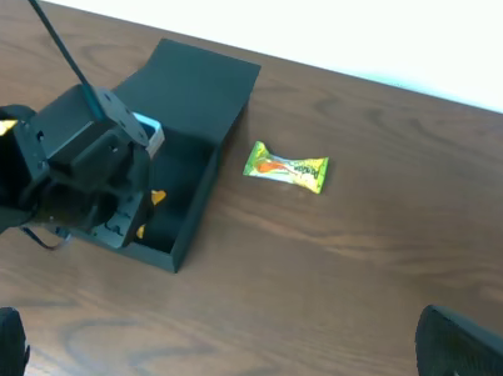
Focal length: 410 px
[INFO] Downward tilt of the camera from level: 62°
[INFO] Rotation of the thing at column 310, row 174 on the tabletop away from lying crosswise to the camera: 15°
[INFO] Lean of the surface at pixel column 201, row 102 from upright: 62°
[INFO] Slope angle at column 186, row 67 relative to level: 1°
